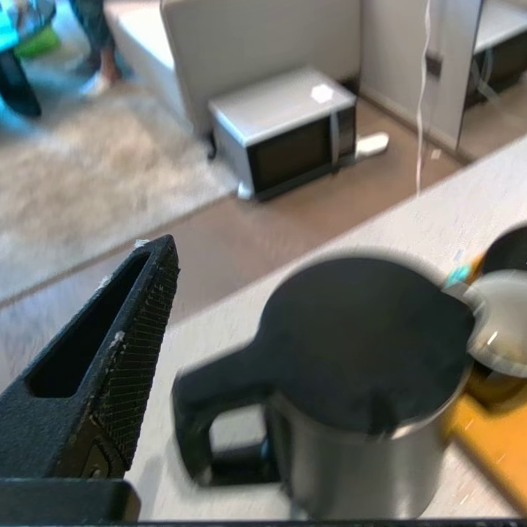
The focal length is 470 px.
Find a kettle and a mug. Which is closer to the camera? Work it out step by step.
Kettle: at (358, 343), depth ≈ 23.3 cm
Mug: at (515, 321), depth ≈ 38.7 cm
Compare the depths: 23.3 < 38.7
Answer: kettle
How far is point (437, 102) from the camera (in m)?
1.991
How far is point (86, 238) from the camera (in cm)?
182.1
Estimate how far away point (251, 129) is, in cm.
175.5
